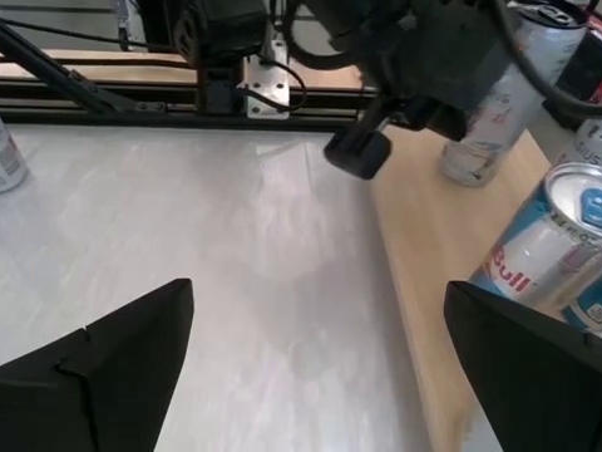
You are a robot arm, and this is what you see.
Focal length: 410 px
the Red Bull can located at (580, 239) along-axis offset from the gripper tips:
8.6 centimeters.
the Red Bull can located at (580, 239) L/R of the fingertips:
Right.
